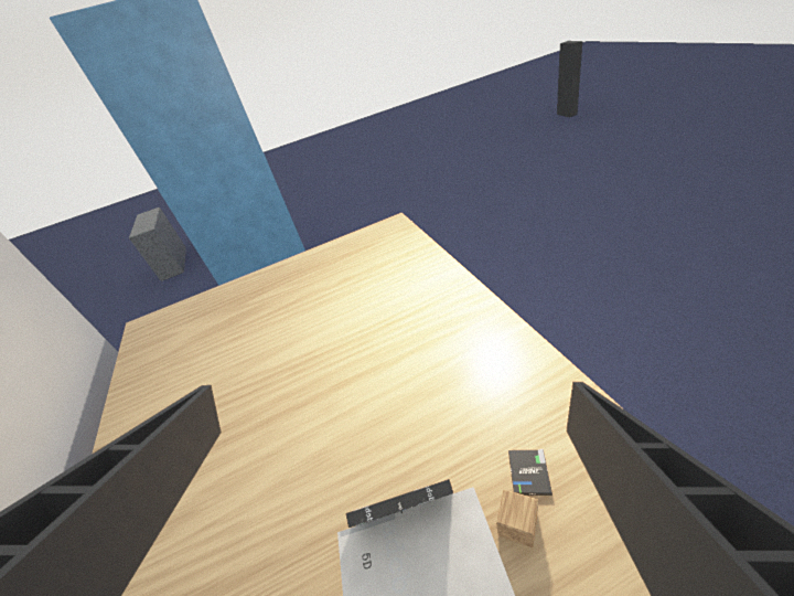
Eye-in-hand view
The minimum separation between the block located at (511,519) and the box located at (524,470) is 1.1 centimetres.
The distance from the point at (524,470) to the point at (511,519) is 7.7 centimetres.
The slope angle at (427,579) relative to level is 0°.
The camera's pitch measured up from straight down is 52°.
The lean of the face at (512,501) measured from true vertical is 90°.
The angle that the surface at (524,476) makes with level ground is 0°.
